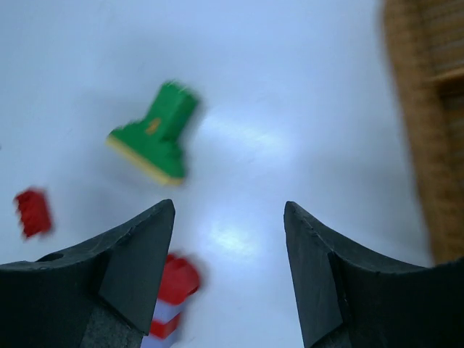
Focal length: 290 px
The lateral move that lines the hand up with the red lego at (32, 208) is 0.265 m to the left.
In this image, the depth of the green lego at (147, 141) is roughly 0.309 m.
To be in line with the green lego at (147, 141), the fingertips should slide 0.094 m to the left.
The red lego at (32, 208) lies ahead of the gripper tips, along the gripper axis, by 0.117 m.
